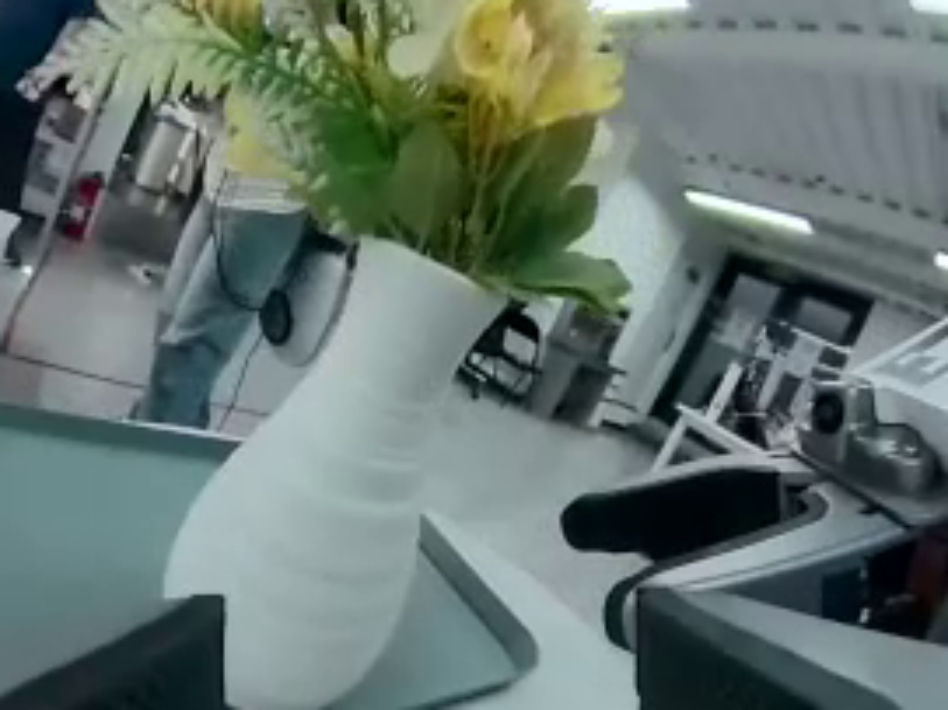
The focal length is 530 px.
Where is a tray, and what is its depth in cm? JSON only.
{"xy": [15, 505], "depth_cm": 23.1}
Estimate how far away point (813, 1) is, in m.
1.953
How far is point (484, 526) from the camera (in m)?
2.158
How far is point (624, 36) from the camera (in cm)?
305.8
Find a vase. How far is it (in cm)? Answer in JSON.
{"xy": [330, 505], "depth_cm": 17.9}
